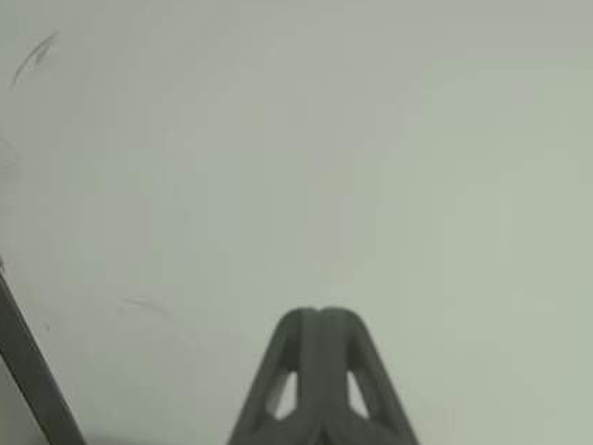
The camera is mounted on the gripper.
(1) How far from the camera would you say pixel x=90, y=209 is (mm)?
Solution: 658 millimeters
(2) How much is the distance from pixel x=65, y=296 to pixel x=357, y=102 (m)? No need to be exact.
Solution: 0.37 meters
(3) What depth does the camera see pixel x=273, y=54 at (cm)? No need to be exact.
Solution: 56 centimeters
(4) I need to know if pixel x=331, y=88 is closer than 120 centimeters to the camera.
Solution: Yes
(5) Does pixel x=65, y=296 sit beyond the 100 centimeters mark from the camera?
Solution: No
